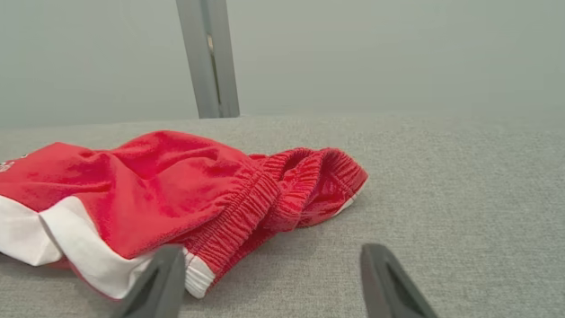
**Question:** Which has the larger depth value, the elastic waistband at 242,220 or point 431,67?
**Answer:** I'd go with point 431,67.

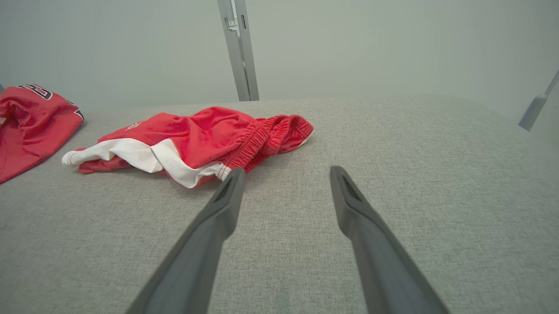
**Question:** Which has the larger depth value, point 269,59 or the shorts at 197,135?
**Answer:** I'd go with point 269,59.

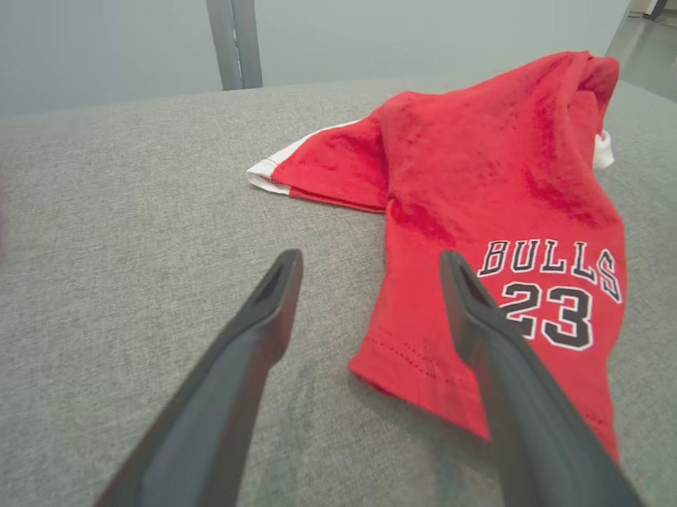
**Question:** Which has the larger depth value, point 257,305 or the shorts at 509,175?
**Answer:** I'd go with the shorts at 509,175.

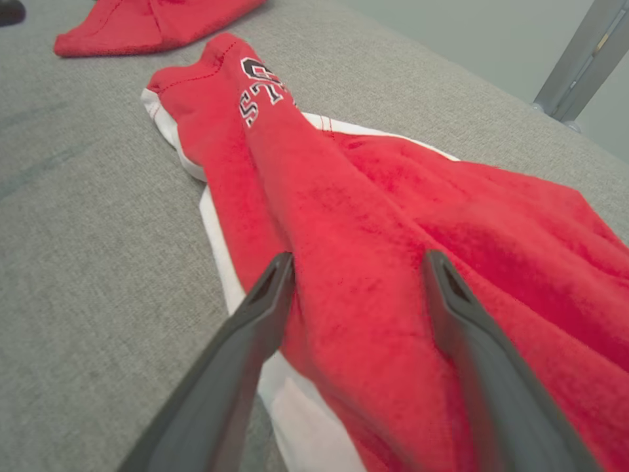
**Question:** Which has the larger depth value, point 468,41 or point 90,101?
**Answer:** I'd go with point 468,41.

